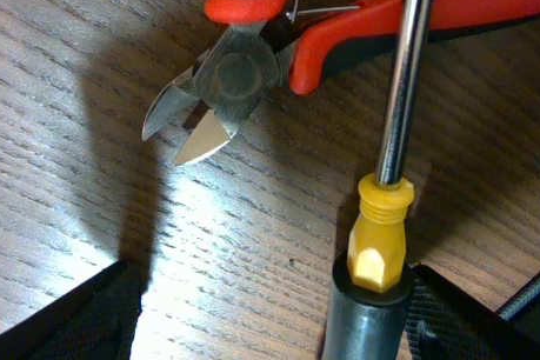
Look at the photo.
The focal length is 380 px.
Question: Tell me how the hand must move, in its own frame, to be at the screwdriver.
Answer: right by 2.2 cm; up by 1.0 cm; back by 1.0 cm

